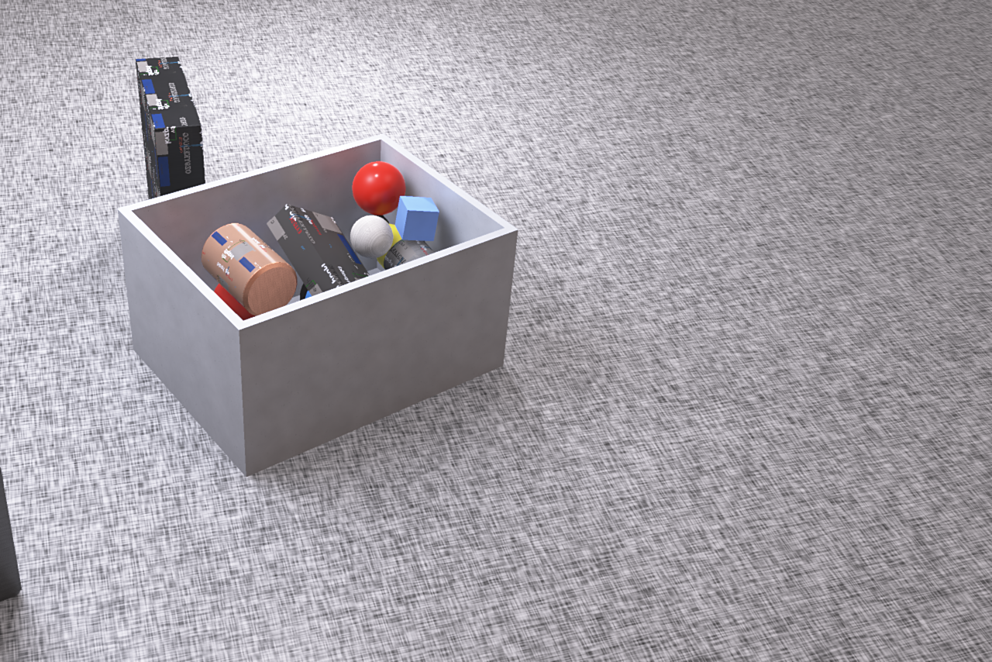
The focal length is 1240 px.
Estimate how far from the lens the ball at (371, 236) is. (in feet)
roughly 5.3 ft
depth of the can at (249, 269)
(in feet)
roughly 4.8 ft
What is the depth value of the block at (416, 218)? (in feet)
roughly 5.4 ft
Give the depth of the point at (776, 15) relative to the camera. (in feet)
roughly 9.4 ft
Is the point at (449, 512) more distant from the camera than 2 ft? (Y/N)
Y
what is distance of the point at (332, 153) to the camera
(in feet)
roughly 5.6 ft
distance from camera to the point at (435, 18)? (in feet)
roughly 8.8 ft
